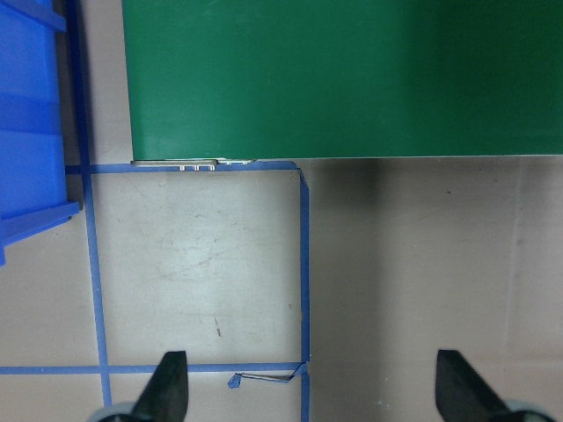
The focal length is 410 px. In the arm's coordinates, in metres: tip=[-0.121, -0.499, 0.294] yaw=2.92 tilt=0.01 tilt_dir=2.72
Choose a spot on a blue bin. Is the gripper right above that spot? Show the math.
Blue bin: at (33, 204)
Going straight down, the gripper lands at: (293, 232)
Gap right in the picture ≈ -0.249 m
Gap up in the picture ≈ 0.044 m
Picture right, in the arm's axes = (cos(yaw), sin(yaw)) = (cos(2.92), sin(2.92)) = (-0.976, 0.220)
Picture up, in the arm's axes = (-sin(yaw), cos(yaw)) = (-0.220, -0.976)
Move = gap right × picture right + gap up × picture up = -0.249 × (-0.976, 0.220) + 0.044 × (-0.220, -0.976) = (0.233, -0.098) m
Goal = tip + move = (-0.121, -0.499) + (0.233, -0.098) = (0.112, -0.597) m
Distance to move = √(0.233² + (-0.098)²) = 0.253 m
Lined up (within 0.02 m)? 0.253 ≥ 0.02, so no
